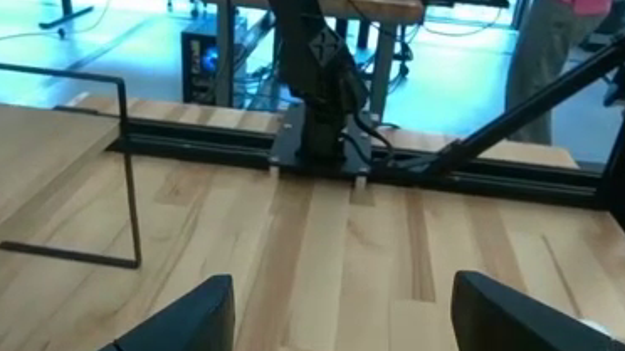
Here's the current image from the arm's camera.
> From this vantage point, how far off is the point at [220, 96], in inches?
It's about 84.7 in away.
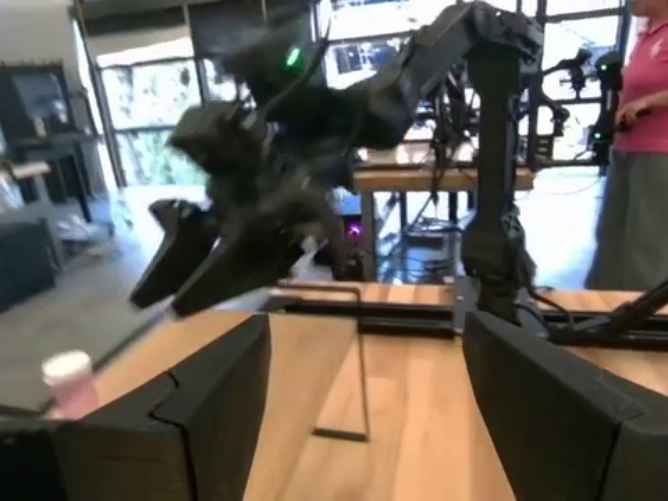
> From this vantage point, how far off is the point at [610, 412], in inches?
It's about 2.4 in away.
